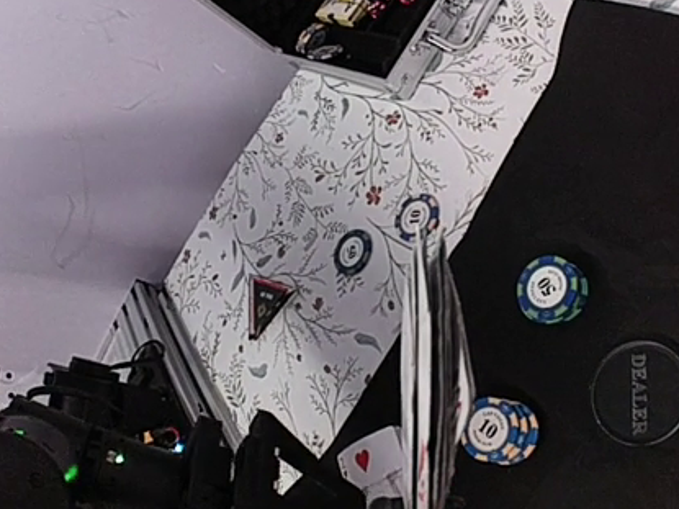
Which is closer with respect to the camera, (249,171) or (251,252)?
(251,252)

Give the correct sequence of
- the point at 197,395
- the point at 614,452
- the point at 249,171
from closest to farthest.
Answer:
1. the point at 614,452
2. the point at 197,395
3. the point at 249,171

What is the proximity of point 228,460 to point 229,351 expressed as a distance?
10.78 inches

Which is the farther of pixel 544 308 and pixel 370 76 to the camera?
pixel 370 76

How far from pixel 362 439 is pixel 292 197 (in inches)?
10.50

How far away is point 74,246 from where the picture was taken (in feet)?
2.206

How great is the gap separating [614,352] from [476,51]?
0.284 meters

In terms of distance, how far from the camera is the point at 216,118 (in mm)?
683

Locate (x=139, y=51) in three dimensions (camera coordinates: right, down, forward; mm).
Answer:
(-236, -230, 592)

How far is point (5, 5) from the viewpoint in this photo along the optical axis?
484 mm

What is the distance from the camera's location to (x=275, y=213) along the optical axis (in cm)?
56.6

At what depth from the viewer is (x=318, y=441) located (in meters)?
0.433

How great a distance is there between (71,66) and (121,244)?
24.5cm

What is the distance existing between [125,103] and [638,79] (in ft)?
1.787

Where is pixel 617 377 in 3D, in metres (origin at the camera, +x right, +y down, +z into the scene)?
(0.157, 0.072, 0.286)

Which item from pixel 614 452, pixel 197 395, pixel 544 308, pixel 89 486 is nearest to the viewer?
pixel 89 486

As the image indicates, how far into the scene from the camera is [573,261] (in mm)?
331

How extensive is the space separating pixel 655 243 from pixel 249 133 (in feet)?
1.775

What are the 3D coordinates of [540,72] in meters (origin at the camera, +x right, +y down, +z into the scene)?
(0.154, -0.141, 0.397)

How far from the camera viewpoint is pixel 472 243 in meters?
0.390

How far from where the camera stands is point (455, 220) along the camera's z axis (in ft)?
1.341

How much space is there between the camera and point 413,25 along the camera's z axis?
462 mm
